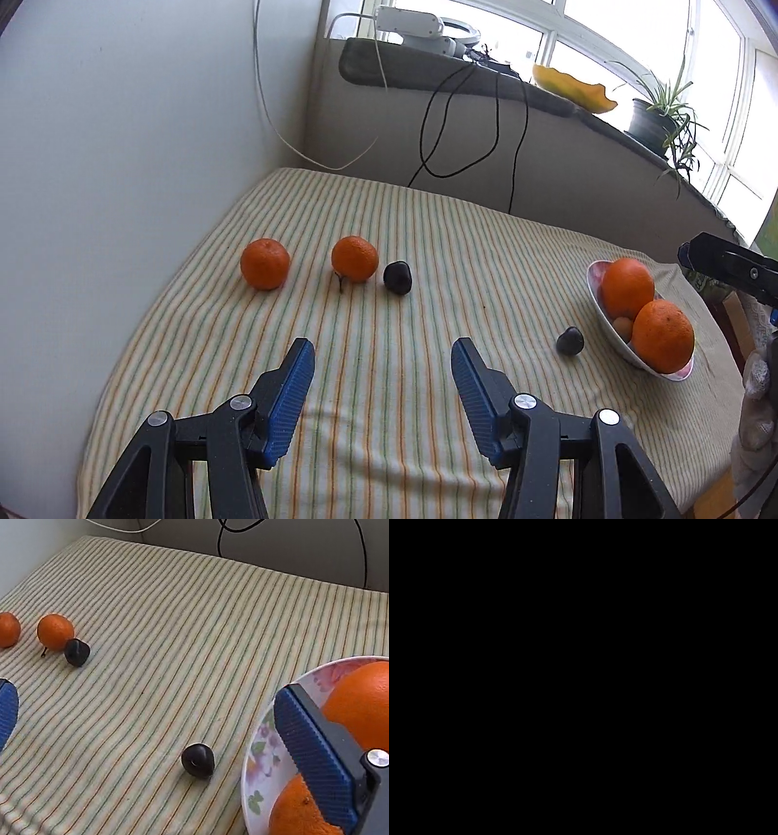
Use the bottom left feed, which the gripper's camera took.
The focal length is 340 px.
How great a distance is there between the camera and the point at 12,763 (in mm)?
246

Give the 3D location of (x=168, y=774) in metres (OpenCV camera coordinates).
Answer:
(-0.016, 0.069, 0.237)

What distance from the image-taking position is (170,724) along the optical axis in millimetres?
264

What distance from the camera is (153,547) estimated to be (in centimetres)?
41.8

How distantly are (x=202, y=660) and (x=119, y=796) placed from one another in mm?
135

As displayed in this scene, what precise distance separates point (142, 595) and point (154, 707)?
0.142 metres

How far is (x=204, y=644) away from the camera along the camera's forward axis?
30.8 cm

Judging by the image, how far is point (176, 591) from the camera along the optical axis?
358mm

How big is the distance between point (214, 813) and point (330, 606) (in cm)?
22.0

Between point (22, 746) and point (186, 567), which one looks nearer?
point (22, 746)

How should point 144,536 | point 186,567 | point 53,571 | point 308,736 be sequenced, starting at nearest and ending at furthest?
point 308,736
point 186,567
point 53,571
point 144,536

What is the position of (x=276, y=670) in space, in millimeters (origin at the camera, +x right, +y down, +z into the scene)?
(68, -3, 282)

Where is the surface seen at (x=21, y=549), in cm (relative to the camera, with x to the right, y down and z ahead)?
(-23.2, -16.4, 39.4)

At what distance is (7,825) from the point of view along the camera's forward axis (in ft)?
0.688

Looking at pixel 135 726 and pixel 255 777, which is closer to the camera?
pixel 255 777

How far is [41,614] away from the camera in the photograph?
0.363 meters

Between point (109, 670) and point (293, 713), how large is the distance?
0.226 metres

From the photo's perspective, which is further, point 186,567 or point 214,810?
point 186,567

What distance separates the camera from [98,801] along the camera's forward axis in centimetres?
22.5

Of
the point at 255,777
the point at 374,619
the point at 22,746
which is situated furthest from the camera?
the point at 374,619

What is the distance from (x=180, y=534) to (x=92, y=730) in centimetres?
39.5

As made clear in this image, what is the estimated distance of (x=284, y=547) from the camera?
0.473 m
